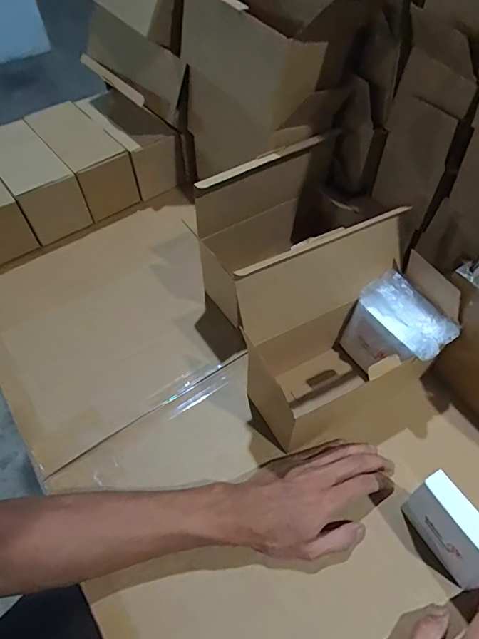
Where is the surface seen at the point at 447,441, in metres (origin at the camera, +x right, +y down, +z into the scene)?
(0.237, 0.138, 0.468)

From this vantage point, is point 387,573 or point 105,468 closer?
point 387,573

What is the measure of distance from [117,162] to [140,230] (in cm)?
10.8

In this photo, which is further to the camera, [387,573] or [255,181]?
[255,181]

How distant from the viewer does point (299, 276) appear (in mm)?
415

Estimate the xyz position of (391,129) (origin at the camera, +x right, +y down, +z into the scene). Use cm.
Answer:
(18.7, -23.3, 50.5)

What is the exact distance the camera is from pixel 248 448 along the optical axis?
46.2 cm

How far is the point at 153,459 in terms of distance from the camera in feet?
1.49

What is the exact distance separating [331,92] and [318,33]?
73mm

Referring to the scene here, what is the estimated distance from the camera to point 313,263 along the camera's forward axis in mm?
416

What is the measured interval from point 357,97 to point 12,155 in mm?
636

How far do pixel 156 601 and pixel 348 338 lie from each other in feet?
1.12

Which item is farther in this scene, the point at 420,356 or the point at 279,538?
the point at 420,356

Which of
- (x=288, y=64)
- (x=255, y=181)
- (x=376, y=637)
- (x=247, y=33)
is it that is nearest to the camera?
(x=376, y=637)

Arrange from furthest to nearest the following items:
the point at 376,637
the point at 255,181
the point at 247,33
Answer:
the point at 247,33, the point at 255,181, the point at 376,637

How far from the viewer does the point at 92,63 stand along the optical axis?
2.163ft

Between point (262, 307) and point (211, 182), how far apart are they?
0.16m

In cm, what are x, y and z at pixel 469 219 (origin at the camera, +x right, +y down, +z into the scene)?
(26.3, -11.5, 47.1)

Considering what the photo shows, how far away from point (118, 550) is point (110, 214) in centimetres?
51.2

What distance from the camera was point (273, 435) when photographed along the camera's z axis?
18.06 inches

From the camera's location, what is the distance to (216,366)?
1.726ft

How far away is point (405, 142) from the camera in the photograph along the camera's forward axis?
0.50 metres

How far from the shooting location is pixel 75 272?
1.975 ft
